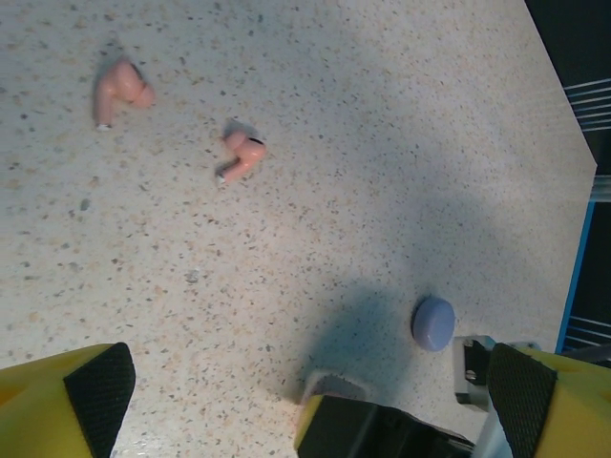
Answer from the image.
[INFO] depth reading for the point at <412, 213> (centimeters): 32.5
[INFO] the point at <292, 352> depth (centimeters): 25.2
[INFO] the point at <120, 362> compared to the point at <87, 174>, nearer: point at <120, 362>
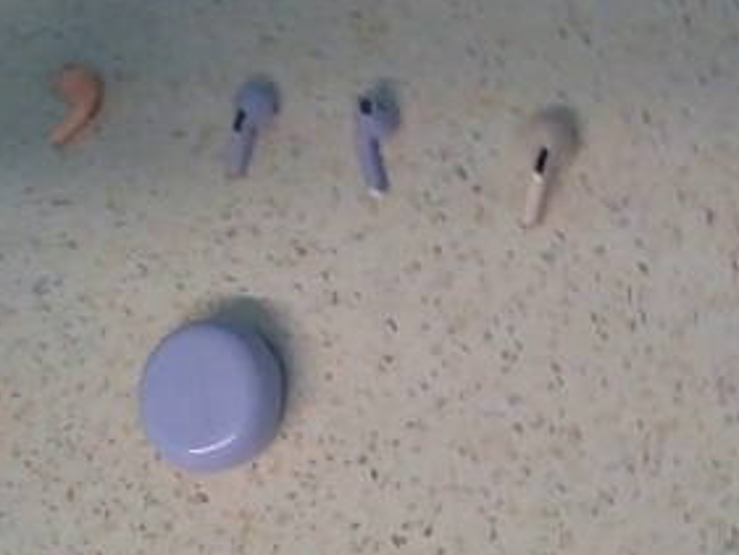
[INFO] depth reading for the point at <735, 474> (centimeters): 27.2
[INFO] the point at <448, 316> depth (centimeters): 31.4
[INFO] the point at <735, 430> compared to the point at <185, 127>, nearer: point at <735, 430>
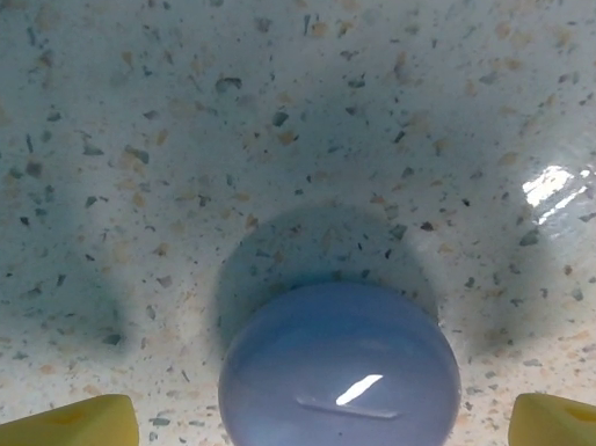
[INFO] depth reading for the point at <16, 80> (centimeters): 8.3
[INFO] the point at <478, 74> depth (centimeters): 7.8
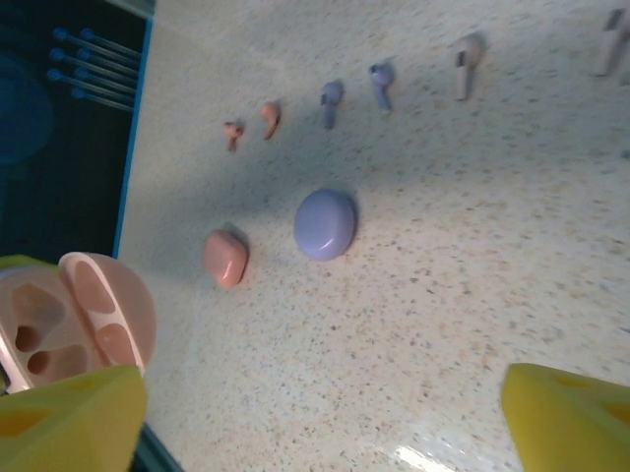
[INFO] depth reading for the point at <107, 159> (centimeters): 73.6
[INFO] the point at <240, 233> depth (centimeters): 36.9
